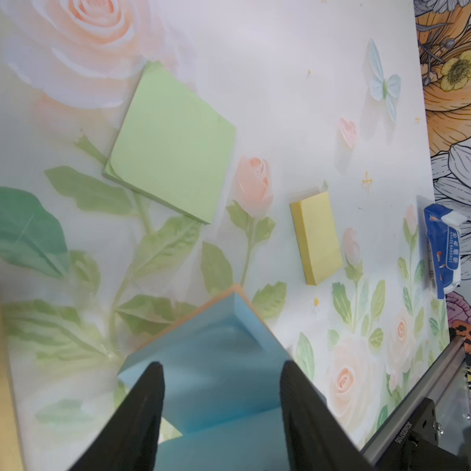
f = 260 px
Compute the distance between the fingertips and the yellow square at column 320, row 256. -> 19.3 cm
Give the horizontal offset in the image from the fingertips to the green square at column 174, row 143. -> left: 3.5 cm
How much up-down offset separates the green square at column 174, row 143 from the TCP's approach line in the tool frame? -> up: 5.4 cm
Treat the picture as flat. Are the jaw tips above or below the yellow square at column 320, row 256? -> below
